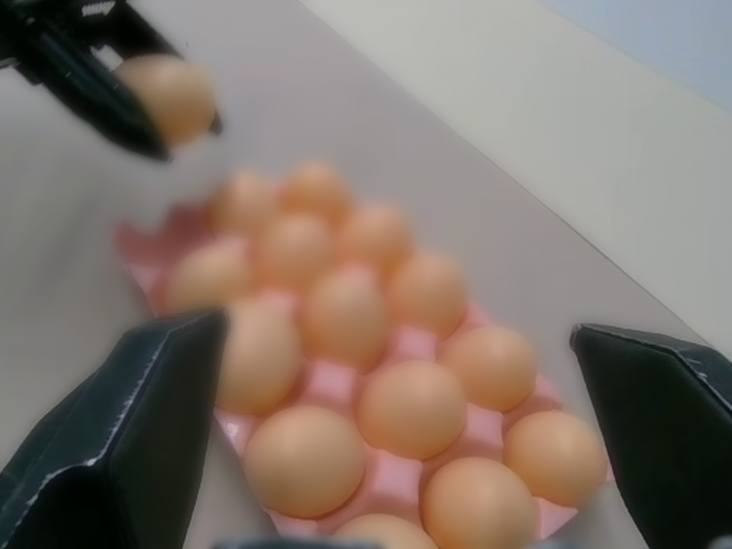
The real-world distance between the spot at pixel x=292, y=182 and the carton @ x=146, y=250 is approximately 8.7 cm.
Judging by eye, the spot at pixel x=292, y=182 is 32.0 cm from the camera.
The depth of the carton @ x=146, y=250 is 29.0 cm.
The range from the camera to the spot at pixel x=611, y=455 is 9.0 cm.
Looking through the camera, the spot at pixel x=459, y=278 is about 27.4 cm away.
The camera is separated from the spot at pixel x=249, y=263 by 26.9 cm.
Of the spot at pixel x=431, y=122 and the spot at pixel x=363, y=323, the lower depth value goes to the spot at pixel x=363, y=323.
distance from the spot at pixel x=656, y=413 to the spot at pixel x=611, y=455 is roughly 1.7 cm
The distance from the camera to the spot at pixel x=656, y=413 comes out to 7.6 cm.
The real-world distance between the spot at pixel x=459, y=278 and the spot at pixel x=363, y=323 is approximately 6.0 cm.
